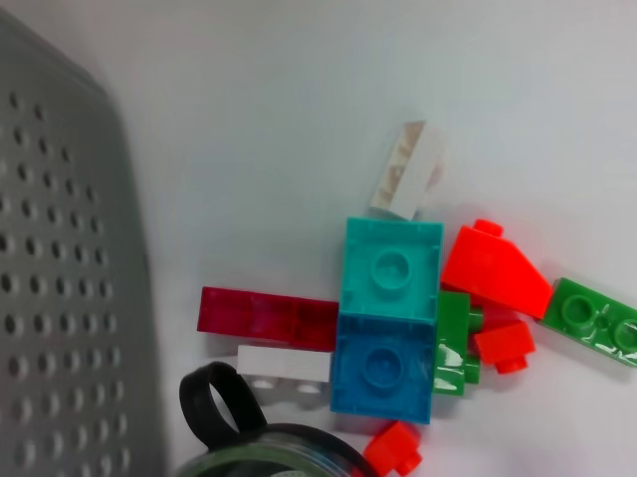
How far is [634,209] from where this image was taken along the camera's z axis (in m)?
0.19

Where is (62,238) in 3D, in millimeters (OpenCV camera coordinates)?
(-71, -1, 173)

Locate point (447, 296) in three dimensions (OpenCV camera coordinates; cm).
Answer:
(4.2, 1.7, 18.9)

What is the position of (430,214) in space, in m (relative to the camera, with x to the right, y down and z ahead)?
(0.040, -0.009, 0.204)

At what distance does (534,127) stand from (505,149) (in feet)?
0.04

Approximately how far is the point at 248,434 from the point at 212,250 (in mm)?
71

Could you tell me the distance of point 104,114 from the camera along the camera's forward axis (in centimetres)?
21.3

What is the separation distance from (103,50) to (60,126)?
0.07 meters

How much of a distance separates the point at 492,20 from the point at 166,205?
0.430 feet

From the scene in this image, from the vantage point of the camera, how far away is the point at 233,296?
208mm

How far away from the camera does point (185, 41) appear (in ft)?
0.76

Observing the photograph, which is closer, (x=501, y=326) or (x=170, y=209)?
(x=501, y=326)

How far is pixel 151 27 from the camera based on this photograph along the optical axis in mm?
235

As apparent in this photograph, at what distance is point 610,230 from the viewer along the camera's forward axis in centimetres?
19.1

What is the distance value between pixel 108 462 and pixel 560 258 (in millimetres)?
149

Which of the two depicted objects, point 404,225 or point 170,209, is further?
point 170,209

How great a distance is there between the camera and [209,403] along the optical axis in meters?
0.18

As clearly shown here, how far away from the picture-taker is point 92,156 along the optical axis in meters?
0.20

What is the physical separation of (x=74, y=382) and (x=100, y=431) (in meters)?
0.02

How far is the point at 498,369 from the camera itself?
188mm
